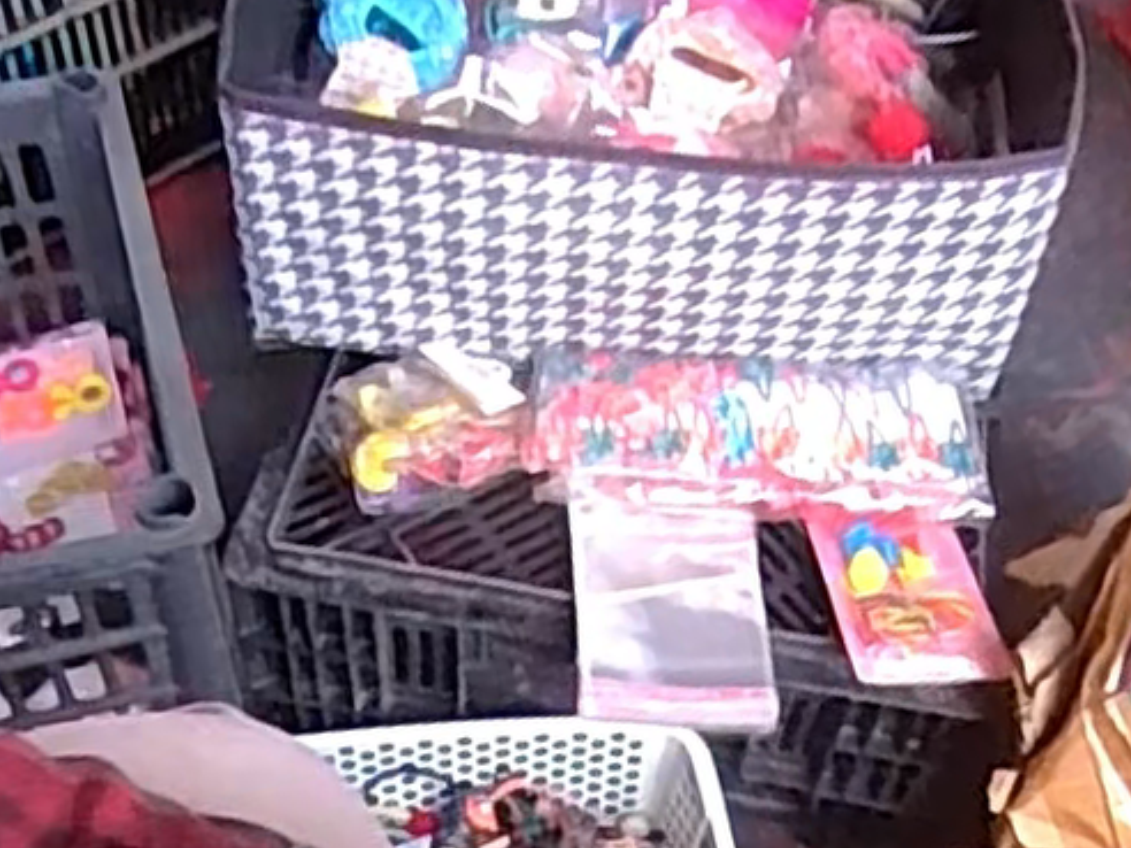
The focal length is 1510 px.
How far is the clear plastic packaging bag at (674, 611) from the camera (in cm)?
73.8
